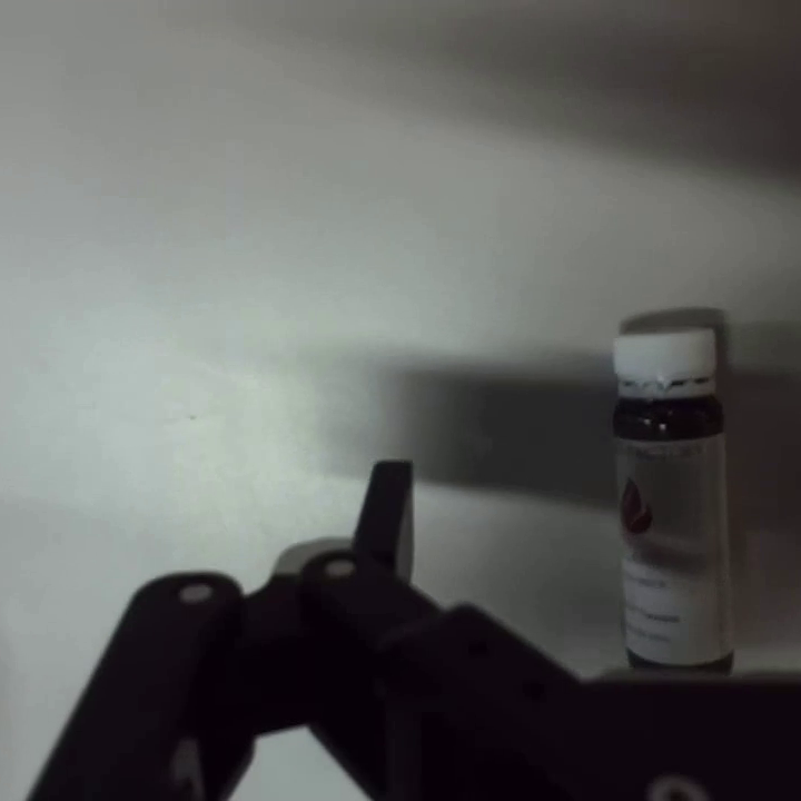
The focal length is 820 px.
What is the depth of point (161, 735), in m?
0.083
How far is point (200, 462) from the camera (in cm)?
19.6
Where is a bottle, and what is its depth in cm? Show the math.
Position in the image: (665, 359)
Opposite edges: (619, 504), (724, 500)
Span in the image = sqrt((724 - 619)**2 + (504 - 500)**2) = 105 px
Real span ~ 2.2 cm
Depth = focal length * real span / span in the image = 820 * 2.2 / 105 = 17.2 cm
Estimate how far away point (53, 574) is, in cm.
20.2
